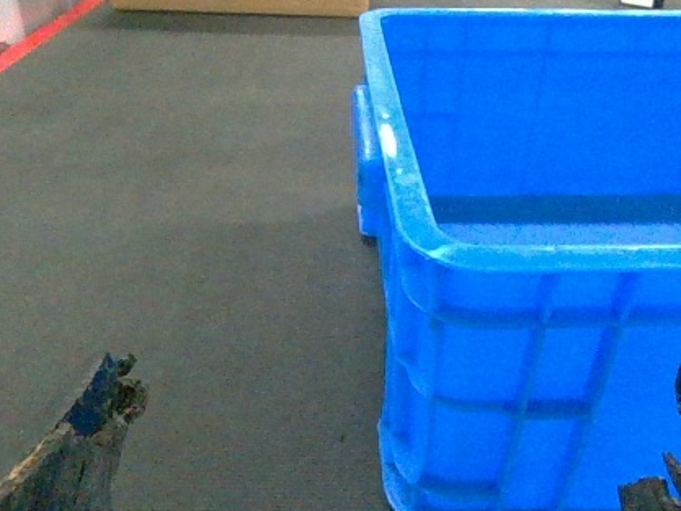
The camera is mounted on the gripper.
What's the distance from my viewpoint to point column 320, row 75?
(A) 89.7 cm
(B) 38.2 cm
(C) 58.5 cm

(A) 89.7 cm

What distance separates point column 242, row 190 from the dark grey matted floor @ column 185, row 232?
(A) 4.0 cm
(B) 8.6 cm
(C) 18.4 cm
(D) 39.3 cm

(B) 8.6 cm

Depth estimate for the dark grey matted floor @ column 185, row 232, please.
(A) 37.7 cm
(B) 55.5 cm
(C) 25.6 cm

(B) 55.5 cm

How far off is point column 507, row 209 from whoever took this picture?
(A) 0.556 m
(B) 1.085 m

(A) 0.556 m

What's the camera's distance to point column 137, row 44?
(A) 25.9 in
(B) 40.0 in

(B) 40.0 in

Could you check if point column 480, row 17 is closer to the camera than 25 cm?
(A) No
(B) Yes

(A) No

